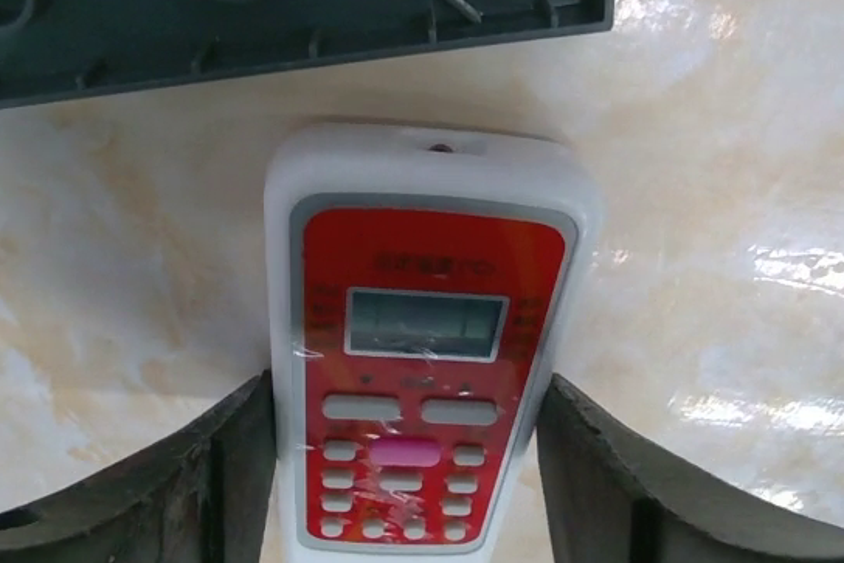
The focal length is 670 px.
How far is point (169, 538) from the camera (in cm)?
7.9
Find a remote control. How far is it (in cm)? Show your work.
Pixel: (428, 349)
Opposite edges: (272, 355), (549, 372)
Apparent span = √((549 − 272)² + (372 − 355)²) = 278 px
Actual span ≈ 5.1 cm
Depth = focal length × actual span / apparent span = 670 × 5.1 / 278 = 12.3 cm
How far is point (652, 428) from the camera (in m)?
0.165
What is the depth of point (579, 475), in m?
0.107
